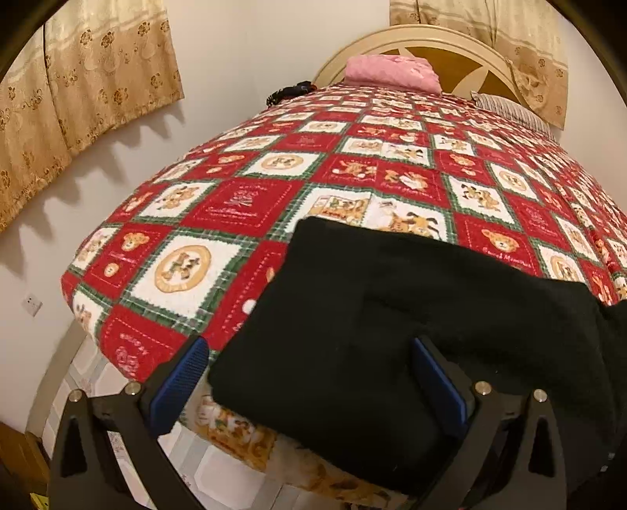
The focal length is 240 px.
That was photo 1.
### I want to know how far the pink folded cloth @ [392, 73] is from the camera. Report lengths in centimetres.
93.8

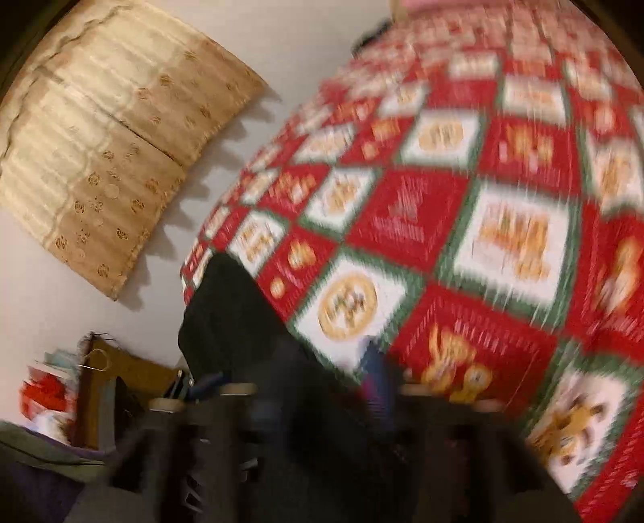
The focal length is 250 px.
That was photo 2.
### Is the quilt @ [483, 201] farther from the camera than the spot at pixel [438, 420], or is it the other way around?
quilt @ [483, 201]

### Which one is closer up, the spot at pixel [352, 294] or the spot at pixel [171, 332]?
spot at pixel [352, 294]

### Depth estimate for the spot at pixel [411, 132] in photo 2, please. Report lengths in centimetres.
23.1

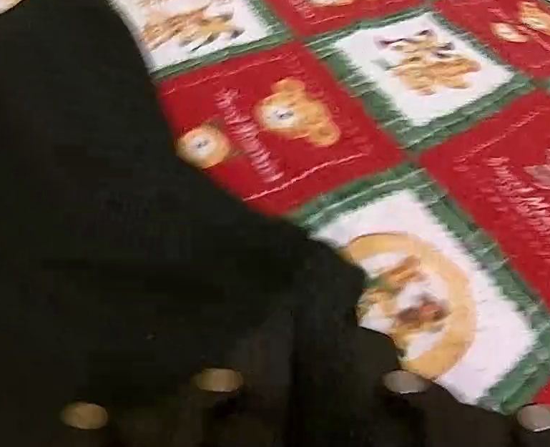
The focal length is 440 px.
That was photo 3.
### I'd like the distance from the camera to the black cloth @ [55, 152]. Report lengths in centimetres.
14.8

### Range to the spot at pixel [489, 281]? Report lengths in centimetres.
13.0

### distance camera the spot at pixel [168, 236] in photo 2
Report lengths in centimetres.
119.1

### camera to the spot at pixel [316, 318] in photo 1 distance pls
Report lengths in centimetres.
11.2

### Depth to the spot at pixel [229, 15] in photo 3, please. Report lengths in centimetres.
22.7

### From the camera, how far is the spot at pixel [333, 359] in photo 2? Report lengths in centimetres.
17.0

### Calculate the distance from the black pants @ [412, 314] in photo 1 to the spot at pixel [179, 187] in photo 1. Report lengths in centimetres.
30.3

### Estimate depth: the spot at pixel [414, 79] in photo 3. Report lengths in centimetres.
19.0

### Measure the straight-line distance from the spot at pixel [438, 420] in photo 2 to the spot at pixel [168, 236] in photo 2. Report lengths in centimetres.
148.0

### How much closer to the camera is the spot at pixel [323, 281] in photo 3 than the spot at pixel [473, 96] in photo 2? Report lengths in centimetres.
6.5

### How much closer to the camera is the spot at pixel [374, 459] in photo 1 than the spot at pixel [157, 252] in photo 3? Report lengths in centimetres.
5.6

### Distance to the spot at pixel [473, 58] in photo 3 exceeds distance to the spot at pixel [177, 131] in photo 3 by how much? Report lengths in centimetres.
2.9

